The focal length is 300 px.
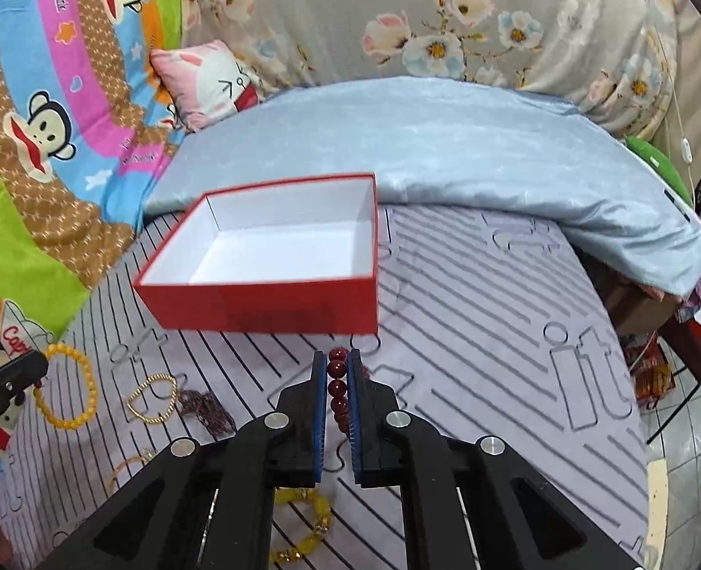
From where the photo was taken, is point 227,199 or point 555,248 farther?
point 227,199

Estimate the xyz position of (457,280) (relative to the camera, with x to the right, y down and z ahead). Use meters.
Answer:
(0.108, -0.004, 0.292)

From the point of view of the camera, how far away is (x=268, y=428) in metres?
0.067

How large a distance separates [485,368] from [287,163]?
42.4cm

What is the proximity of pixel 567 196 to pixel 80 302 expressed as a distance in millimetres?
766

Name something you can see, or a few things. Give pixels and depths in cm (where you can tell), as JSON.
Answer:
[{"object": "gold heart-shaped chain", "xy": [152, 398]}, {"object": "dark purple bead string", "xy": [206, 413]}, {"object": "dark red bead bracelet", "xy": [338, 391]}, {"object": "chunky yellow bracelet", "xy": [301, 526]}, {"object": "red box", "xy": [267, 310], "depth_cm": 24.1}, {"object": "blue quilt", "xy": [434, 143], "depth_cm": 49.2}]

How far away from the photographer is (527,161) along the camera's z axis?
0.437 m

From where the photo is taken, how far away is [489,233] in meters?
0.342

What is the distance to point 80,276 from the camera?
1.205 ft

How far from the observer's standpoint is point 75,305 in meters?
0.329

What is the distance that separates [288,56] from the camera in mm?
876

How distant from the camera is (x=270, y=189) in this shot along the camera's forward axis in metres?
0.361

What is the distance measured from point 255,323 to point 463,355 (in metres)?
0.179

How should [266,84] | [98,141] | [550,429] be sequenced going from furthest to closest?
1. [266,84]
2. [98,141]
3. [550,429]

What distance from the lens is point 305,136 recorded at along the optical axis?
0.567 meters

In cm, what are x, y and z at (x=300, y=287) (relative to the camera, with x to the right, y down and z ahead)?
(-3.6, 0.2, 21.9)

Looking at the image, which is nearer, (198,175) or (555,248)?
(555,248)

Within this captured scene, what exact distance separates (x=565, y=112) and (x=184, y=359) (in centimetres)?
126.0
